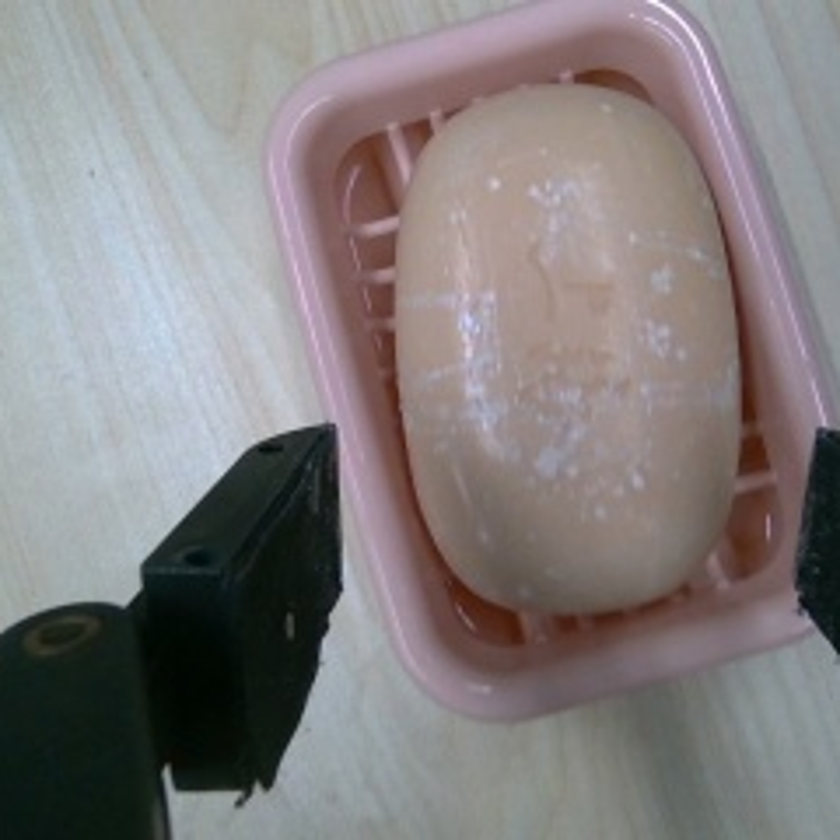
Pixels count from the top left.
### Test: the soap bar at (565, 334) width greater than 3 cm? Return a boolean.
true

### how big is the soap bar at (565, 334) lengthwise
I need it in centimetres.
A ruler laid along the soap bar at (565, 334) would read about 8.9 cm.

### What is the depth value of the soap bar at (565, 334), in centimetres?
Along the camera's viewing axis, the soap bar at (565, 334) is 12.1 cm out.

